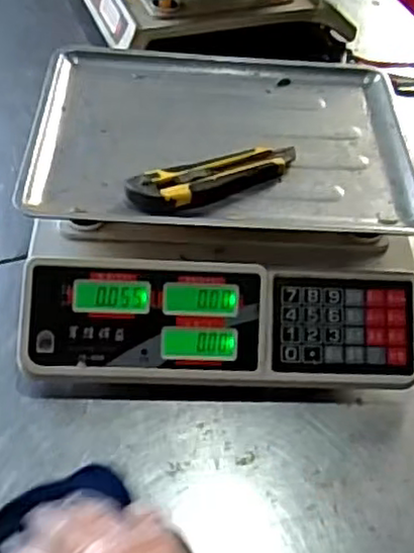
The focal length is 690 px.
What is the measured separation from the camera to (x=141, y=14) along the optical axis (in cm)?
79.4

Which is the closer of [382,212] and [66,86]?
[382,212]

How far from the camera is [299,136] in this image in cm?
64.5

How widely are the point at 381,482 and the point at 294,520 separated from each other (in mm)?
79

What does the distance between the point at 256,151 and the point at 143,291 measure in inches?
6.37

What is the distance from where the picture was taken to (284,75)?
0.690 m

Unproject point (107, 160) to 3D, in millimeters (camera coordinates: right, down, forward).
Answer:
(-87, -102, 600)

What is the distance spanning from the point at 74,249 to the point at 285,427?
224mm

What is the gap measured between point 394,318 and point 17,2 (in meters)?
0.704

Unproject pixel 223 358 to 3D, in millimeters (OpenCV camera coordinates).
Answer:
(13, 65, 557)

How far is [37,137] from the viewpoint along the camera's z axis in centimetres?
58.0

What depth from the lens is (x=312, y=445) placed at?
555mm

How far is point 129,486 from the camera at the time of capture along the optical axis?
52.2 centimetres

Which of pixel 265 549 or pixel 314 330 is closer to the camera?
pixel 265 549

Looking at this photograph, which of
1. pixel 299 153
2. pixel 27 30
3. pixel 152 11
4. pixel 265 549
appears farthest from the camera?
pixel 27 30

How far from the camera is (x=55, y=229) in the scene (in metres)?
0.577

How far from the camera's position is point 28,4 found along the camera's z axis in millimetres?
944

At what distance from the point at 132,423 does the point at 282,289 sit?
161 millimetres

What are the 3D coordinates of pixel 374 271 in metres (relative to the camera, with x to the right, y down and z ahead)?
(0.139, -0.004, 0.572)

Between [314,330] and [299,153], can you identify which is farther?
[299,153]

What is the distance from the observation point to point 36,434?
0.548 meters

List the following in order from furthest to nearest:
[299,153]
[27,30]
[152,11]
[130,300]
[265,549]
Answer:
[27,30]
[152,11]
[299,153]
[130,300]
[265,549]

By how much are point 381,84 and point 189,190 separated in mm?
265
